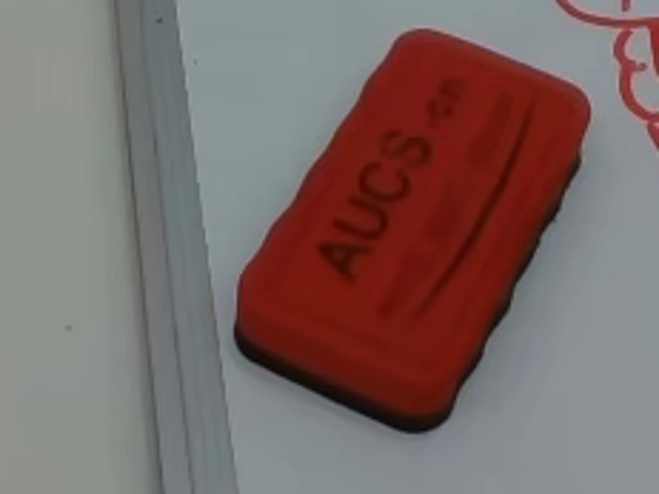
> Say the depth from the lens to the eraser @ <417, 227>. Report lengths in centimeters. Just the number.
43.0
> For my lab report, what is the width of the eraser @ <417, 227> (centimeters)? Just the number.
5.8
